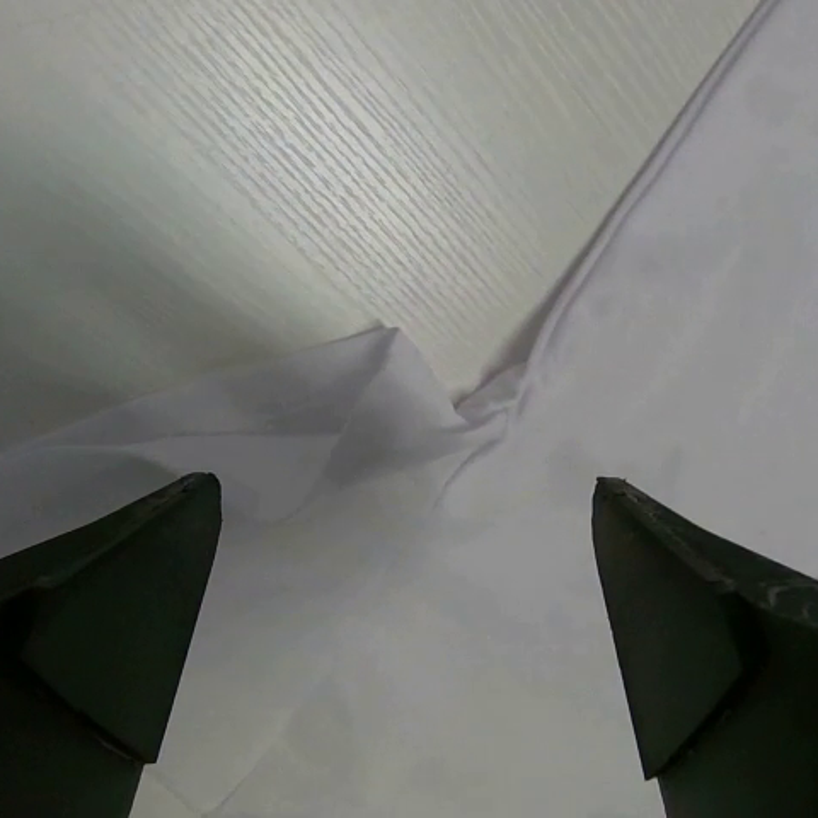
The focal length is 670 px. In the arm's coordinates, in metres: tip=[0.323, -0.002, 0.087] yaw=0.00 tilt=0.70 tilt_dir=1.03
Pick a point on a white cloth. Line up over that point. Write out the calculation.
White cloth: at (759, 350)
Going straight down, the gripper lands at: (320, 404)
Offset right in the image ≈ 0.182 m
Offset up in the image ≈ 0.004 m
Image right, in the arm's axes = (cos(yaw), sin(yaw)) = (cos(0.00), sin(0.00)) = (1.000, 0.000)
Image up, in the arm's axes = (-sin(yaw), cos(yaw)) = (0.000, 1.000)
Move = offset right · image right + offset up · image up = 0.182 · (1.000, 0.000) + 0.004 · (0.000, 1.000) = (0.182, 0.004) m
Target = tip + move = (0.323, -0.002) + (0.182, 0.004) = (0.505, 0.002) m
Distance to move = √(0.182² + 0.004²) = 0.182 m
Already lined up (within 0.02 m)? 0.182 ≥ 0.02, so no
